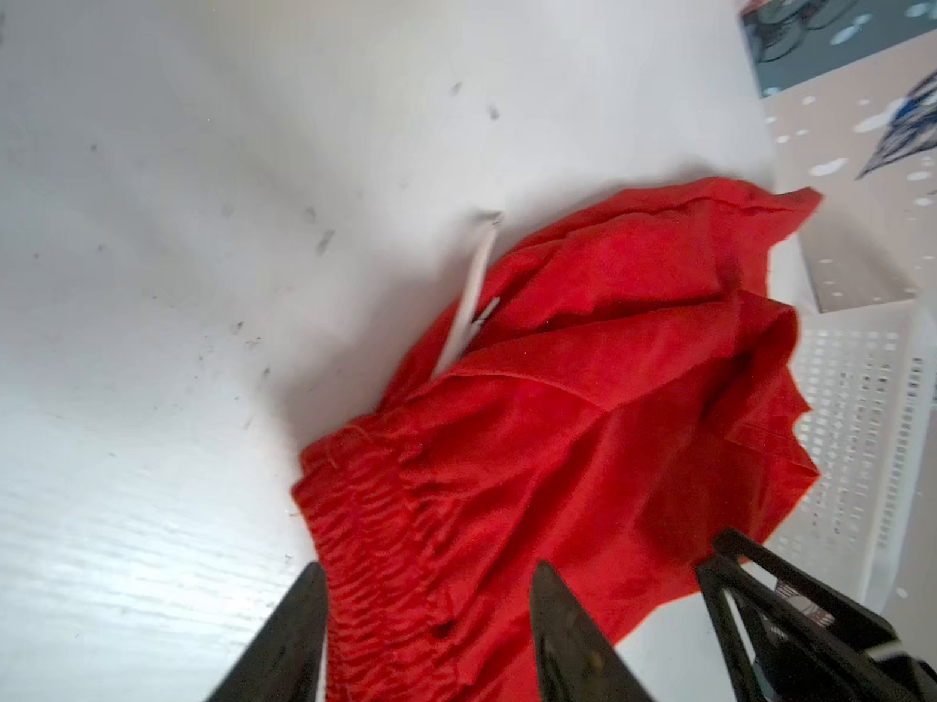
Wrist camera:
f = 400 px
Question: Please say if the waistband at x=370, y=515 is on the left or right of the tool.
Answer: left

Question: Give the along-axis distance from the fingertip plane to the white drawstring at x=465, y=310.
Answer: 4.0 in

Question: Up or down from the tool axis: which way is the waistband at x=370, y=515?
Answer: down

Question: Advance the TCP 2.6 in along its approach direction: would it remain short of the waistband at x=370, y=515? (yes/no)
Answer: no

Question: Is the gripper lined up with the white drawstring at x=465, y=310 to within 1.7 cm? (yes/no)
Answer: no

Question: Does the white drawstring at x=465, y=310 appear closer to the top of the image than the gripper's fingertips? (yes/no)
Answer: yes

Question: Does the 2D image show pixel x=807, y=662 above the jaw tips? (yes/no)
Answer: no

